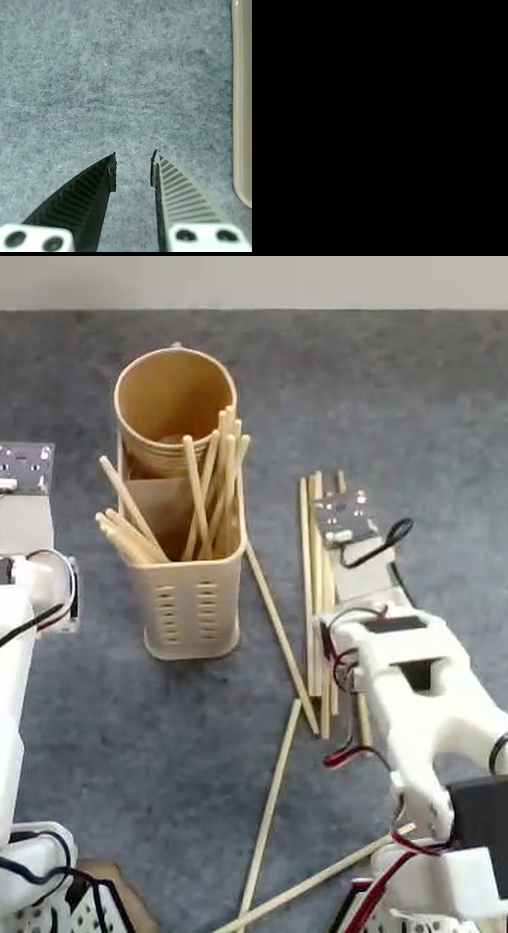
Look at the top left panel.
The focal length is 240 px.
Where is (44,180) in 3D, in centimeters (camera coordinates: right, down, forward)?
(-5.5, 3.6, 15.9)

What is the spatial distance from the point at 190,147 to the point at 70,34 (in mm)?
109

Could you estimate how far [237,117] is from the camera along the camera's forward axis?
15.1 centimetres

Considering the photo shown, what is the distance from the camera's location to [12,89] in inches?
6.22

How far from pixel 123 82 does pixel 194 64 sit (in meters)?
0.05

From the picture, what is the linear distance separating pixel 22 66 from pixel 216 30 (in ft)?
0.43

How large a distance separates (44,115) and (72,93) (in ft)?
0.08

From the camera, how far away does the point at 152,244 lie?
0.16 meters

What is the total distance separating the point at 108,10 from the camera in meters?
0.16

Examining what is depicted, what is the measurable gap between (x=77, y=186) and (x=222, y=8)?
5.61 inches

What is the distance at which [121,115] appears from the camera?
0.16m

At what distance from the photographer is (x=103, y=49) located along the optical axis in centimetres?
15.7

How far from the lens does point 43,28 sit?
158 mm

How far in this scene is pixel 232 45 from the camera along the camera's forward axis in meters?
0.16

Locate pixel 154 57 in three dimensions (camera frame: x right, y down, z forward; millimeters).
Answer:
(19, -46, 157)

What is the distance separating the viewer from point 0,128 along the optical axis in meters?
0.16

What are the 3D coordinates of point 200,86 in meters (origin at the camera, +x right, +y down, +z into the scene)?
(0.049, -0.026, 0.157)

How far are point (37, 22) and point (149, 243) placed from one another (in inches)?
6.49
